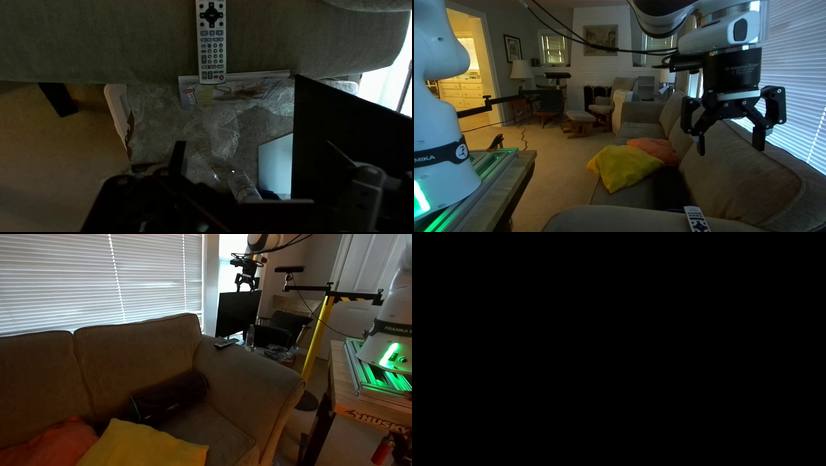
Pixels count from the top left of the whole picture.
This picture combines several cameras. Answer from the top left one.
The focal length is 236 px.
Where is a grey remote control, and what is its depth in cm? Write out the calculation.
Location: (211, 42)
Opposite edges: (197, 42), (225, 41)
Apparent size = √((225 - 197)² + (42 - 41)²) = 28 px
Actual size ≈ 4.9 cm
Depth = focal length × actual size / apparent size = 236 × 4.9 / 28 = 41.3 cm
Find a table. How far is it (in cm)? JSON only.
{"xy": [257, 120], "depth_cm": 66.9}
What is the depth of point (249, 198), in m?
0.563
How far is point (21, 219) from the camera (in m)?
1.253
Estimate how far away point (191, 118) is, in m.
0.639
